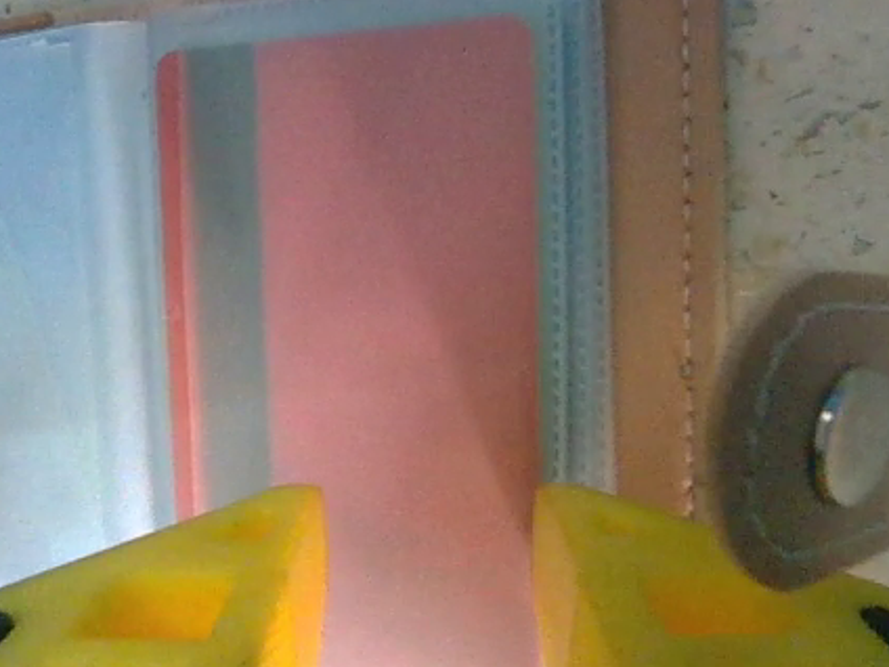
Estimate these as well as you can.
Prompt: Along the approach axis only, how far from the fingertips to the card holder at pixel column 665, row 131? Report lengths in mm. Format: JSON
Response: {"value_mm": 20}

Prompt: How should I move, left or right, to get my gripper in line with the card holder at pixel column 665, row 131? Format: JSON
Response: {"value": "right"}

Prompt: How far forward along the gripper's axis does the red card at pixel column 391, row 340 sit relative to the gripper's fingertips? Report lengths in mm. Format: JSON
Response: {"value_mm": 18}

